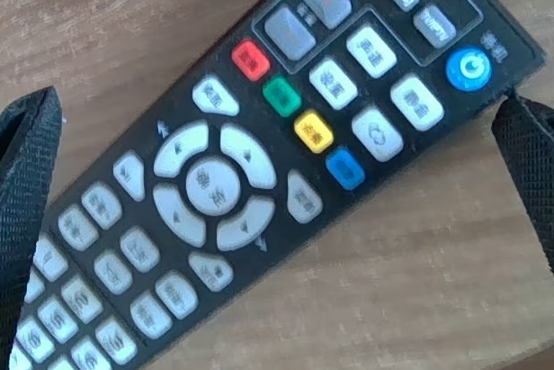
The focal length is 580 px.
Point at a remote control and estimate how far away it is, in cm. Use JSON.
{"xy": [379, 46], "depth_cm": 12.5}
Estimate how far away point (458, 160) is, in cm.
14.1
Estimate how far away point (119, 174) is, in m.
0.153
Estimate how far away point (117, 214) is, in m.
0.157
